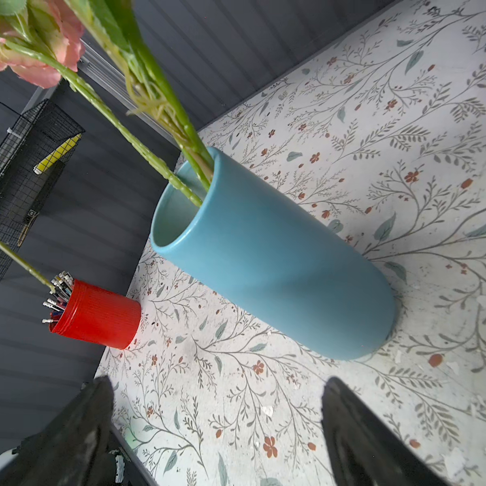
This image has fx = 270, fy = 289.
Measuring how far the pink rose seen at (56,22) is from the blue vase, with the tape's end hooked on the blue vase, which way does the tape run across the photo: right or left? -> left
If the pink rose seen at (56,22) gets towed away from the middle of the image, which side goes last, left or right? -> right
